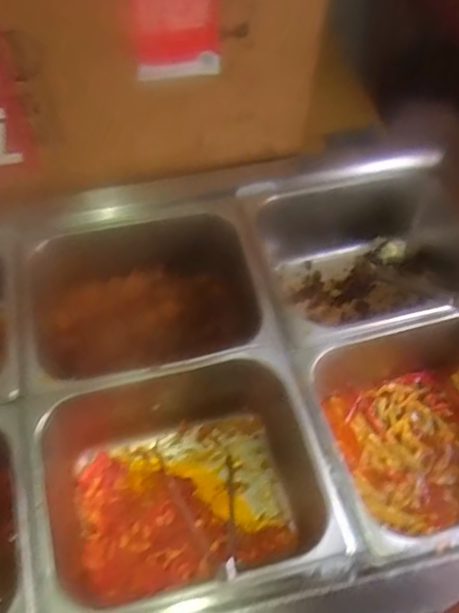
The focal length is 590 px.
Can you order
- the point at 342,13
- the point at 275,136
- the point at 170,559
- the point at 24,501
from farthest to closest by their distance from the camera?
1. the point at 342,13
2. the point at 275,136
3. the point at 170,559
4. the point at 24,501

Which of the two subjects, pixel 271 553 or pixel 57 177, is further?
pixel 57 177

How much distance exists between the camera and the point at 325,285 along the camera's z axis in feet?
3.424

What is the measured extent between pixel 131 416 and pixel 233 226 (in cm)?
31.4

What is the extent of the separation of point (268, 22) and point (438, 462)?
0.627 m

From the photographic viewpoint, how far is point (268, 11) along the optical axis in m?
0.722

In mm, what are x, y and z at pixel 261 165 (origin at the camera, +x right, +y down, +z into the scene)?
(55, -240, 1011)

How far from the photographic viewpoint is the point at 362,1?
1517mm

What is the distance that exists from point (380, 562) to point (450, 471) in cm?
25.3

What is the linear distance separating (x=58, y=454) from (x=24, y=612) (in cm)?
21.0

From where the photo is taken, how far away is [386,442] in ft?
2.778

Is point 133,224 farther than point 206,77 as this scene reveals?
Yes

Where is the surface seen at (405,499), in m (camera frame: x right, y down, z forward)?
(0.238, 0.262, 0.808)

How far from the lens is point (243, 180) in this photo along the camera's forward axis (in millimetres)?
1012

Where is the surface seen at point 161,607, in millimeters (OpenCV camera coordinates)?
(-71, 314, 614)

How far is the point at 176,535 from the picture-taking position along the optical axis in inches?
30.52

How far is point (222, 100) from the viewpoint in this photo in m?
0.864

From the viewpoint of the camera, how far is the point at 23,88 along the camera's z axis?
0.778 metres

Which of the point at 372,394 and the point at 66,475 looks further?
the point at 372,394

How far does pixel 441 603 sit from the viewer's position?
0.613 metres

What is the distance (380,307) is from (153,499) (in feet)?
1.633

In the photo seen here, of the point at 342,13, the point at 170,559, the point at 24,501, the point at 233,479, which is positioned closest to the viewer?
the point at 24,501

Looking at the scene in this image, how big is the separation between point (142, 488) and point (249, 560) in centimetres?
17.0
